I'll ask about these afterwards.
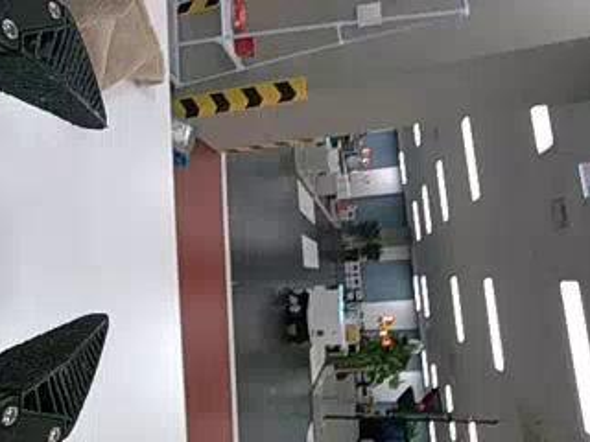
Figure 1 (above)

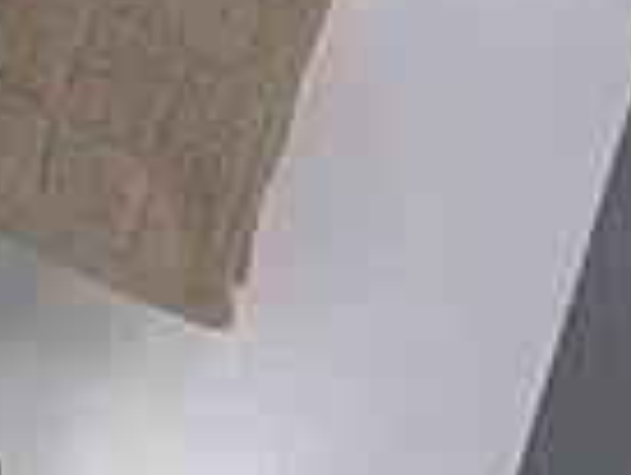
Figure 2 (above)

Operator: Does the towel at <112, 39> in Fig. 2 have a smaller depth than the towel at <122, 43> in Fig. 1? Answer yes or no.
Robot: Yes.
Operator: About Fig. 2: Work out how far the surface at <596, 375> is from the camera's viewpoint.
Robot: 1.71 m.
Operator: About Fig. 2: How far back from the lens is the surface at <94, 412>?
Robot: 0.27 m.
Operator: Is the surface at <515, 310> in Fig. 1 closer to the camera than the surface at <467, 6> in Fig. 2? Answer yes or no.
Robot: No.
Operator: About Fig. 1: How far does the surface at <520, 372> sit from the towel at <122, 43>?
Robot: 5.67 m.
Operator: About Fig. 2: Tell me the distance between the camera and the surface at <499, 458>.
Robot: 0.38 m.
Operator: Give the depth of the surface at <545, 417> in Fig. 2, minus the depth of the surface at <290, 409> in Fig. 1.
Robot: -3.02 m.
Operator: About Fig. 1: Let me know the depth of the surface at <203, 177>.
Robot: 2.68 m.
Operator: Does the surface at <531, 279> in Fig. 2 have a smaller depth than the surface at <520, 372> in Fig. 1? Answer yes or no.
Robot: Yes.
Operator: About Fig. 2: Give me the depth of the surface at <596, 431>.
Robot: 1.72 m.
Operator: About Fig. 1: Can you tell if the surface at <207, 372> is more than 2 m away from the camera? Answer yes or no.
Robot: Yes.
